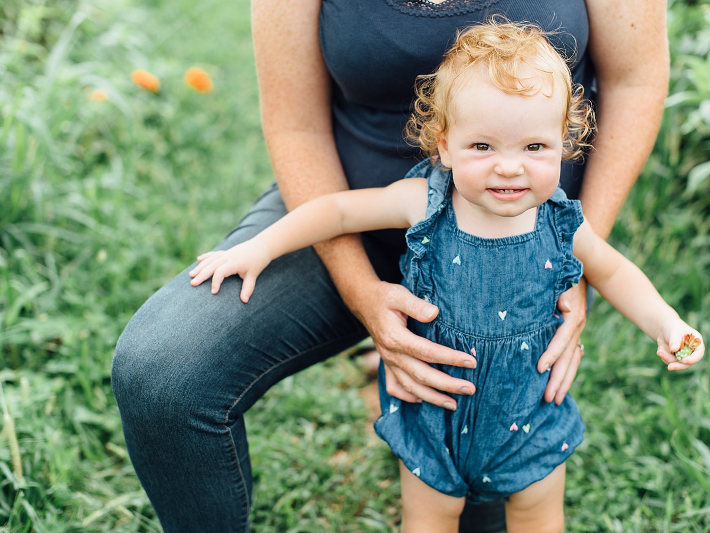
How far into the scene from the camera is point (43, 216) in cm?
244

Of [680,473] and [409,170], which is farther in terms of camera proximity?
[680,473]

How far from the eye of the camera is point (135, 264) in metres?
2.50

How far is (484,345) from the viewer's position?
1.36 meters

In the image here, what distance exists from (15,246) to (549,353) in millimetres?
1810

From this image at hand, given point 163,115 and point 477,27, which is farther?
point 163,115

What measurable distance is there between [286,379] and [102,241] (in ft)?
2.71

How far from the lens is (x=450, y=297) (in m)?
1.37

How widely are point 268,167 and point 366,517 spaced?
1839mm

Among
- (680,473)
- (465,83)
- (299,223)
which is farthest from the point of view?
(680,473)

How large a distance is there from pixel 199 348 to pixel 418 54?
0.71 meters

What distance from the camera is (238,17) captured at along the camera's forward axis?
475cm

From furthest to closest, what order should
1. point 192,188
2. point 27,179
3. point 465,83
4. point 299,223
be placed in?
point 192,188, point 27,179, point 299,223, point 465,83

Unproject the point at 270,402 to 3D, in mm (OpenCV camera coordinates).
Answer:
(-259, 418, 2186)

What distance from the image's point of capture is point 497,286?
1334 millimetres

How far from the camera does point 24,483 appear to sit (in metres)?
1.65

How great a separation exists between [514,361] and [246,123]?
253 centimetres

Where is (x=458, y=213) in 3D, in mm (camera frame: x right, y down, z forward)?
(202, -103, 1370)

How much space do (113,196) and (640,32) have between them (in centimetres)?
198

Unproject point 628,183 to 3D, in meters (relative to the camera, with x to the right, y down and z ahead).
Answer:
(0.62, -0.19, 1.58)

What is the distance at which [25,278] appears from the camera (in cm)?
229

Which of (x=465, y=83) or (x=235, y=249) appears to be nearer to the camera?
(x=465, y=83)

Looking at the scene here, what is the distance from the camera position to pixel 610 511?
70.0 inches
